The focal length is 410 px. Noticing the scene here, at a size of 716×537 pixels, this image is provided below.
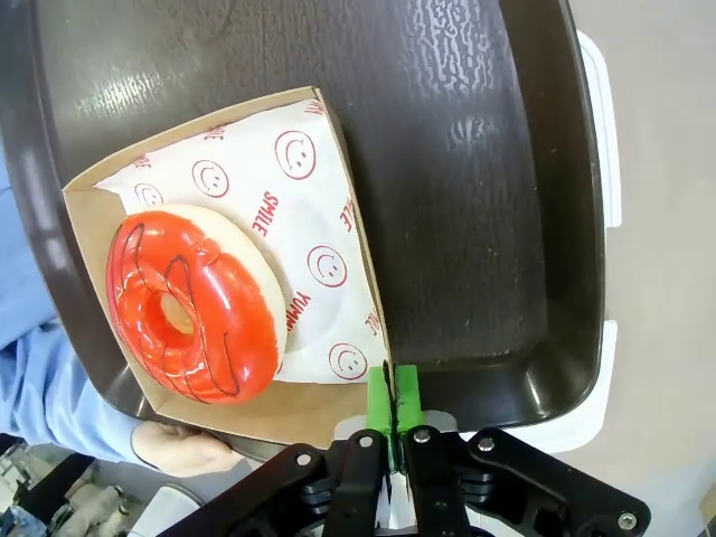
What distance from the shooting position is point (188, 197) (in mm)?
158

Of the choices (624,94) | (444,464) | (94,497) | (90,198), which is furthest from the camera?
(94,497)

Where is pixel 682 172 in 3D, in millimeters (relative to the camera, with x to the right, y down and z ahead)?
(314, -97, 292)

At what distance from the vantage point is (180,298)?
14.6 centimetres

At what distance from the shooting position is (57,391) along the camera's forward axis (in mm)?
295

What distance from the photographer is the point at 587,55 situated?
260 mm

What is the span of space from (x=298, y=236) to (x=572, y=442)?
0.441 meters

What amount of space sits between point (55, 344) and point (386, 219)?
36.5 cm

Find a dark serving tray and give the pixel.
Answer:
(471, 168)

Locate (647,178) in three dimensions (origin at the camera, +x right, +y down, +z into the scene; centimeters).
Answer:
(27.3, -8.9, 30.6)

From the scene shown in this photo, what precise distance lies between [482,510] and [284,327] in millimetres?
98

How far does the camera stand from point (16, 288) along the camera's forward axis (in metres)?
0.325

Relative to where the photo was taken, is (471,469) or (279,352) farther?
(279,352)

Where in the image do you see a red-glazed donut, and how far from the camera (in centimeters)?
[189, 301], 14.3 centimeters

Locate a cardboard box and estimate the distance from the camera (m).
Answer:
(326,223), 0.149 m

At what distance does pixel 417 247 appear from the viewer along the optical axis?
182 mm

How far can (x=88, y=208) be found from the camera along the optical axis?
6.48 inches

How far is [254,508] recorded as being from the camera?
0.261ft

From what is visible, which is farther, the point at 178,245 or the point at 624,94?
the point at 624,94

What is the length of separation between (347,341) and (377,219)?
0.182 ft
